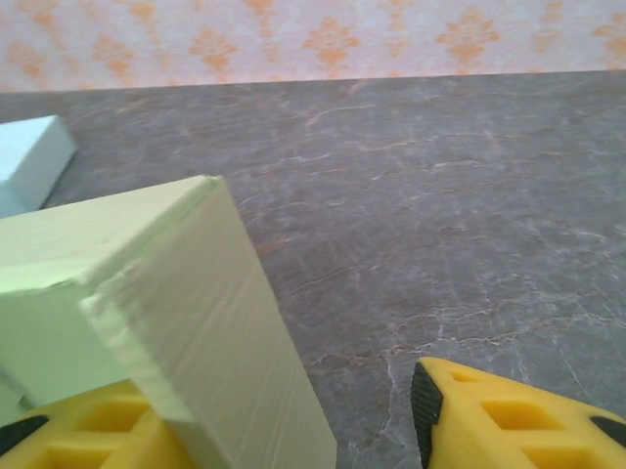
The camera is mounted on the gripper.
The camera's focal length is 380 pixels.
(1) Were the pale blue box blank @ (37, 147) exchanged with an item placed at the very middle of the picture, in which direction, right or left, would the item be carried?
Solution: Left
(2) Should a hand pushing the pale blue box blank @ (37, 147) toward the gripper rest on its right side, camera's view?
Solution: No
(3) In a horizontally flipped print of this photo, which half, left or right, should you tell a friend to check for the part of the paper box @ (157, 264)?
Solution: Right
(4) Which side of the frame should the arm head for if it wants to avoid the paper box @ (157, 264): left or right?
Solution: Right
